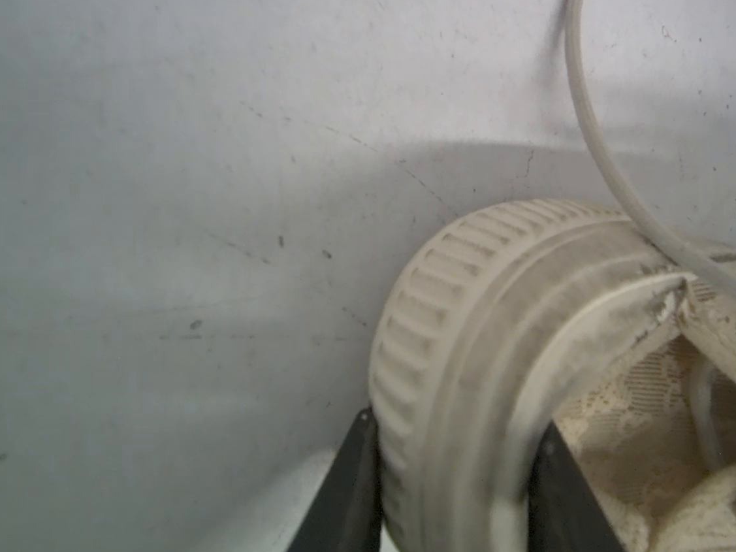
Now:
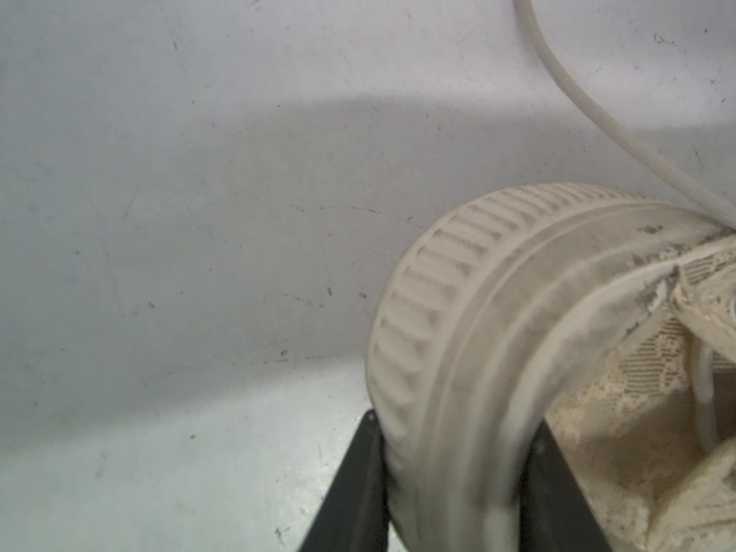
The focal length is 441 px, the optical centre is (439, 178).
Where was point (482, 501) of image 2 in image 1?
moved
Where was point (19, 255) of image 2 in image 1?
out of view
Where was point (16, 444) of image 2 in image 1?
out of view
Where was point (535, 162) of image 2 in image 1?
[545, 130]
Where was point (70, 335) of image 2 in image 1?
out of view
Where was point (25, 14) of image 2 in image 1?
out of view
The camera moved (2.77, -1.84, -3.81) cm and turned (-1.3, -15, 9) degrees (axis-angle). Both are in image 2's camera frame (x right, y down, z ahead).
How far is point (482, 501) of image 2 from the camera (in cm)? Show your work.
In image 1: it moved, so can't triangulate
Estimated depth: about 7.2 cm
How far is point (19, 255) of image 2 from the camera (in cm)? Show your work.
In image 1: out of view, so can't triangulate
Estimated depth: about 11.2 cm
